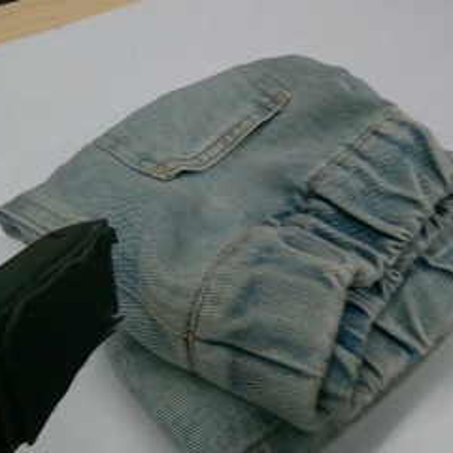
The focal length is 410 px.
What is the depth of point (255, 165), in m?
0.201
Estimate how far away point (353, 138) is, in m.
0.177
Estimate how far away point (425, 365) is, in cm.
18.4
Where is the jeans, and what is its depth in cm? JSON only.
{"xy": [282, 255], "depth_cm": 13.6}
